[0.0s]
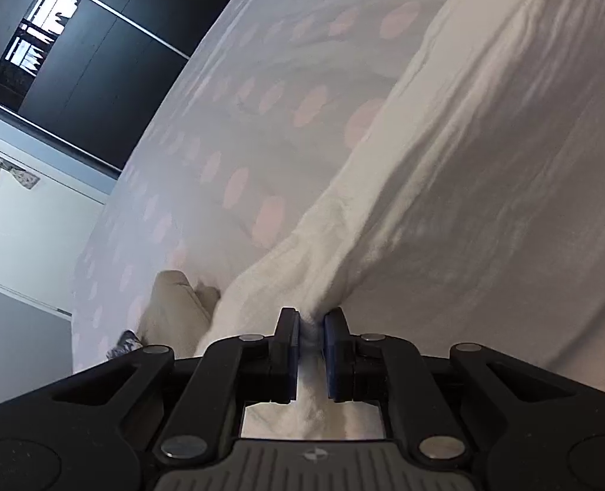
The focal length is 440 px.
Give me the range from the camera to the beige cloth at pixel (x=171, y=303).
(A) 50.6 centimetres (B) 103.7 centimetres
(A)
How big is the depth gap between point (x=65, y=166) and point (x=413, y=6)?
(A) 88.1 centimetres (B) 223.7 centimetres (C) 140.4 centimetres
(C)
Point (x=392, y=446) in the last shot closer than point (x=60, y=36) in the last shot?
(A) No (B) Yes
(B)
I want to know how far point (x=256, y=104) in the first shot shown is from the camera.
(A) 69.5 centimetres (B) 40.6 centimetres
(A)
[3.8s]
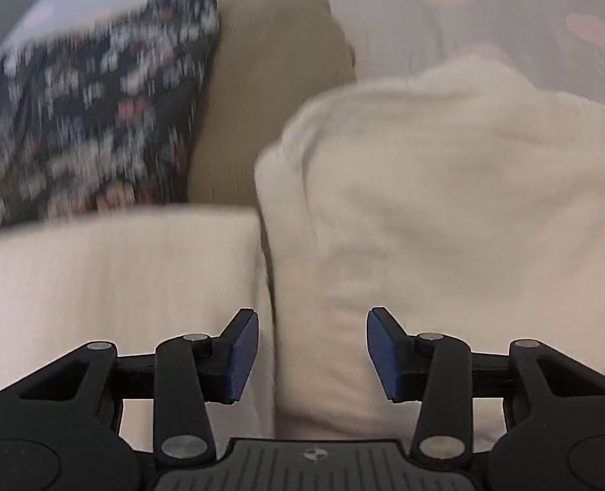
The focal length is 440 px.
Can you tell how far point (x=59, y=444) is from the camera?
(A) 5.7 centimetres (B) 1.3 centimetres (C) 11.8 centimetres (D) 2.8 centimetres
(A)
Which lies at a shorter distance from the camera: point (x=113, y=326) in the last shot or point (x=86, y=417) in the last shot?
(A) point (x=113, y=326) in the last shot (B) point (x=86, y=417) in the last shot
(B)
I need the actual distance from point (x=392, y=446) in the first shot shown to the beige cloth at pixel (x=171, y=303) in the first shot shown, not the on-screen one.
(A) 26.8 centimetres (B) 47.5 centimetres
(B)
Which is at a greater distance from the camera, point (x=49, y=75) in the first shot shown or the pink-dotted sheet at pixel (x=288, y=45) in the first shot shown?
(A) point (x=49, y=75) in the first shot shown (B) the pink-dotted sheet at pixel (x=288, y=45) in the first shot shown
(A)
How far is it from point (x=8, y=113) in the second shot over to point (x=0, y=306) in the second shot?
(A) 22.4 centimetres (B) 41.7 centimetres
(A)
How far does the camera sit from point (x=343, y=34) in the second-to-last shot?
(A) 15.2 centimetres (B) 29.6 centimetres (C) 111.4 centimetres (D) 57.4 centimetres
(D)
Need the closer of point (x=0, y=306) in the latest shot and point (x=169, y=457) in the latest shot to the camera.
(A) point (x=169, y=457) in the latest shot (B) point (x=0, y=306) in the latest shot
(A)
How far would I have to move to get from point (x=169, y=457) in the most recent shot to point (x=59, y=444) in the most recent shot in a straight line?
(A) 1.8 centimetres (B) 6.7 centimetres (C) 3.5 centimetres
(A)
